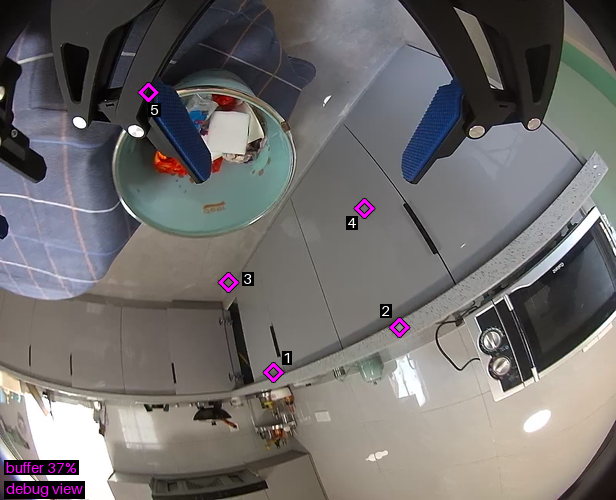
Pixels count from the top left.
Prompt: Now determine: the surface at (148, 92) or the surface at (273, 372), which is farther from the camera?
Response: The surface at (273, 372), I'd say.

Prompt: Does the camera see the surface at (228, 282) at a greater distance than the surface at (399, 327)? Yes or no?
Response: yes

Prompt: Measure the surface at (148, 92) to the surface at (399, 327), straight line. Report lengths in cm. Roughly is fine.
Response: That's roughly 56 cm.

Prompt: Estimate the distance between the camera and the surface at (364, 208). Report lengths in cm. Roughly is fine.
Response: Looks like 66 cm.

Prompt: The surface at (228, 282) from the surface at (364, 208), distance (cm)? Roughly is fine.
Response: Roughly 126 cm in a straight line.

